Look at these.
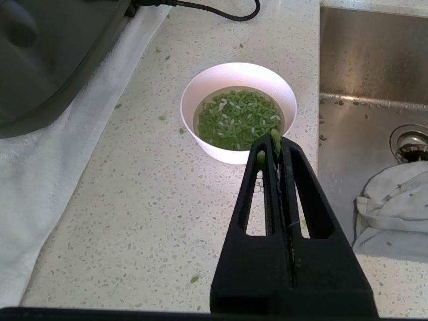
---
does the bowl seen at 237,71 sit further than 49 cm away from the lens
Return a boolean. False
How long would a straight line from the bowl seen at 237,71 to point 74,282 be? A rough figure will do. 26 cm.
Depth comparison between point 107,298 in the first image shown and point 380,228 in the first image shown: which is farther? Point 380,228 in the first image shown.
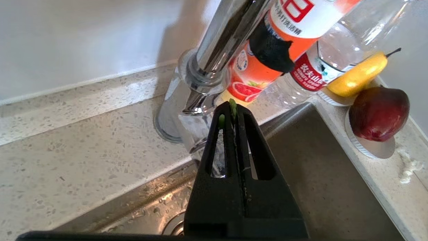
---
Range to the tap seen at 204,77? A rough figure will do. 18 cm.
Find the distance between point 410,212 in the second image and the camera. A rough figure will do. 36 cm.
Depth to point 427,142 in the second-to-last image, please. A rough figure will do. 53 cm.
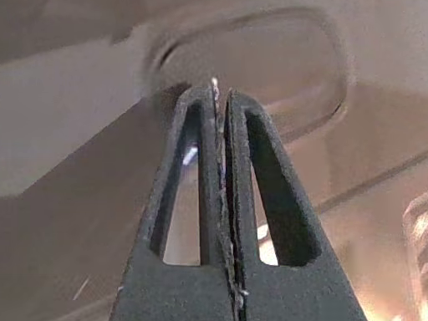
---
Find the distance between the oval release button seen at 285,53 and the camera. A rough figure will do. 15 cm.
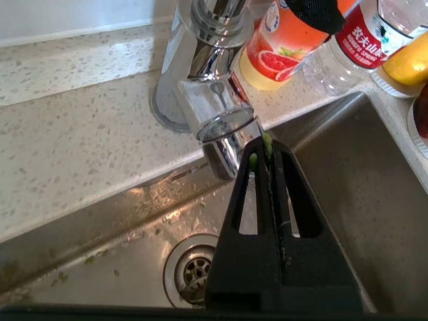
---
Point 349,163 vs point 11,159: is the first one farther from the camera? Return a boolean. True
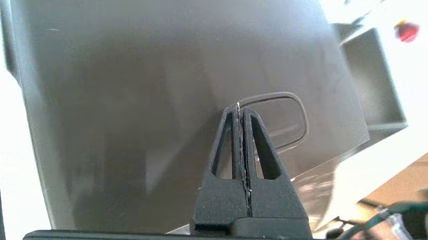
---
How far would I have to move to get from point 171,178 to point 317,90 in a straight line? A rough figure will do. 14 cm.
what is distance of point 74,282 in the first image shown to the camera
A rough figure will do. 30 cm.
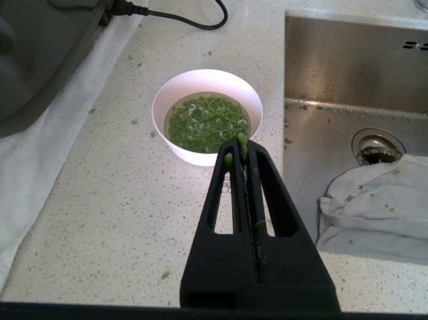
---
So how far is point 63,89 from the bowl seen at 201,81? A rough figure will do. 19 cm.
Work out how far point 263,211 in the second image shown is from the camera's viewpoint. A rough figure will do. 7 cm.
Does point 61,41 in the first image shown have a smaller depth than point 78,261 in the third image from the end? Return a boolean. True
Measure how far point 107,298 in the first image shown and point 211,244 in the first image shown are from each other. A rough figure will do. 11 cm.
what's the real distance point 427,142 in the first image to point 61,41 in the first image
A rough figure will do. 60 cm.
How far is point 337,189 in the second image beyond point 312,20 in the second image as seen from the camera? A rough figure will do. 25 cm.
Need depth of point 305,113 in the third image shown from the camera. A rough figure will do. 16 cm.
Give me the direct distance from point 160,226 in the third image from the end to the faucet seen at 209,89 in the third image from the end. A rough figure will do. 30 cm.
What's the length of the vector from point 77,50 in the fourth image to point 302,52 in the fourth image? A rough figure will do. 17 cm.
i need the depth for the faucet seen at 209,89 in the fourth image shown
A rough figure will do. 19 cm.
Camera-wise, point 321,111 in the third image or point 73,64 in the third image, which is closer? Point 73,64 in the third image.
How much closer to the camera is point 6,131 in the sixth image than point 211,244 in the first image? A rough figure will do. 5 cm.
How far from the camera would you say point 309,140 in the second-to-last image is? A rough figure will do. 17 cm.
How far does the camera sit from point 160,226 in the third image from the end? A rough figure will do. 44 cm.
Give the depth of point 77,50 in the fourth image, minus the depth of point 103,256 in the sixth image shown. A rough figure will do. -9 cm.
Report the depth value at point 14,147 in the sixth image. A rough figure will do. 34 cm.
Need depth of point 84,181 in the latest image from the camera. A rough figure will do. 33 cm.
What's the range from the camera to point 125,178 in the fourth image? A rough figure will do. 23 cm.
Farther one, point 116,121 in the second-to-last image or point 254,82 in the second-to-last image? Point 254,82 in the second-to-last image.
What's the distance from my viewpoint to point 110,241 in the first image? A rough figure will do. 32 cm.
